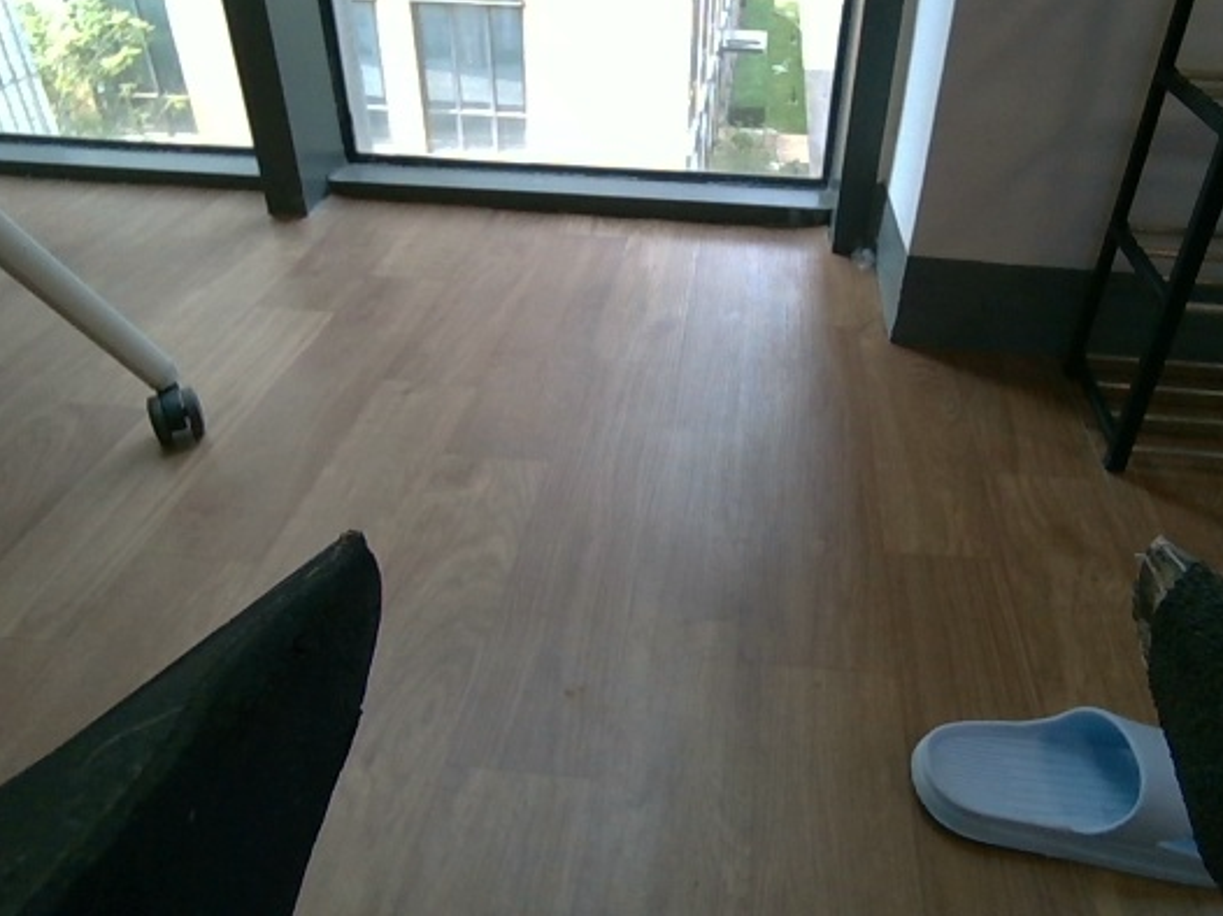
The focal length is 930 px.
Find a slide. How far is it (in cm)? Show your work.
Pixel: (1052, 775)
Opposite edges: (1055, 857), (1086, 706)
Apparent size = √((1086 − 1055)² + (857 − 706)²) = 154 px
Physical size ≈ 9.6 cm
Depth = focal length × physical size ÷ apparent size = 930 × 9.6 ÷ 154 = 58.0 cm
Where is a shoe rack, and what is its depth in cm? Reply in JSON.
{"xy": [1221, 147], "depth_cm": 69.7}
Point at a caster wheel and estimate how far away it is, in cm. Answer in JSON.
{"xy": [170, 414], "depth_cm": 90.0}
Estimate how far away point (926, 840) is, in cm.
57.8
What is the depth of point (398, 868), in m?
0.560
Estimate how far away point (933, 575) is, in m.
0.766
